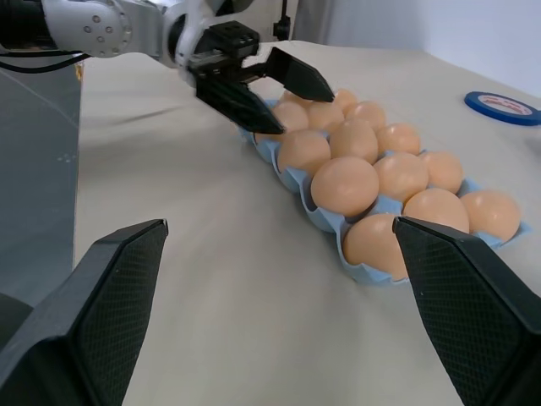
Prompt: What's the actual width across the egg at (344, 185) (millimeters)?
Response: 43 millimeters

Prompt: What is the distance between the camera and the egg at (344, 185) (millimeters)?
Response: 210 millimeters

